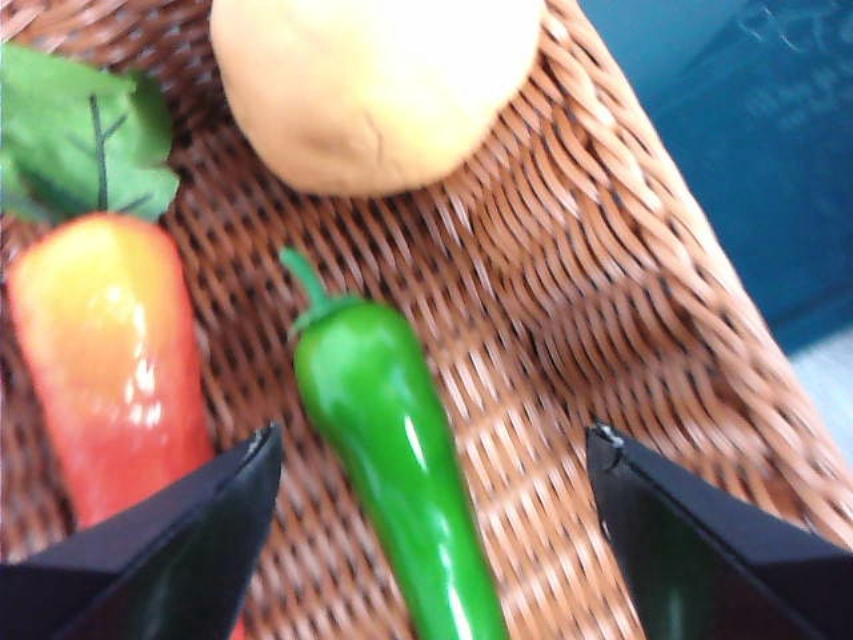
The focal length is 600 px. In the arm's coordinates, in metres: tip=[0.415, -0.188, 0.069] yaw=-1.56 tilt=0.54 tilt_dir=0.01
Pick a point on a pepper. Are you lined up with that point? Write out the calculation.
Pepper: at (388, 467)
Where the gripper would land: (436, 441)
Error right in the picture ≈ -0.012 m
Error up in the picture ≈ -0.006 m
Picture right, in the arm's axes = (cos(yaw), sin(yaw)) = (cos(-1.56), sin(-1.56)) = (0.011, -1.000)
Picture up, in the arm's axes = (-sin(yaw), cos(yaw)) = (1.000, 0.011)
Move = error right × picture right + error up × picture up = -0.012 × (0.011, -1.000) + (-0.006) × (1.000, 0.011) = (-0.006, 0.012) m
Target = tip + move = (0.415, -0.188) + (-0.006, 0.012) = (0.409, -0.176) m
Length of the move = √((-0.006)² + 0.012²) = 0.013 m
Lined up (within 0.02 m)? 0.013 < 0.02, so yes
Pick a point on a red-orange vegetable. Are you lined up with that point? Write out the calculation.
Red-orange vegetable: at (108, 362)
Where the gripper would land: (436, 441)
Error right in the picture ≈ -0.075 m
Error up in the picture ≈ 0.019 m
Picture right, in the arm's axes = (cos(yaw), sin(yaw)) = (cos(-1.56), sin(-1.56)) = (0.011, -1.000)
Picture up, in the arm's axes = (-sin(yaw), cos(yaw)) = (1.000, 0.011)
Move = error right × picture right + error up × picture up = -0.075 × (0.011, -1.000) + 0.019 × (1.000, 0.011) = (0.018, 0.075) m
Target = tip + move = (0.415, -0.188) + (0.018, 0.075) = (0.433, -0.113) m
Length of the move = √(0.018² + 0.075²) = 0.077 m
Lined up (within 0.02 m)? 0.077 ≥ 0.02, so no
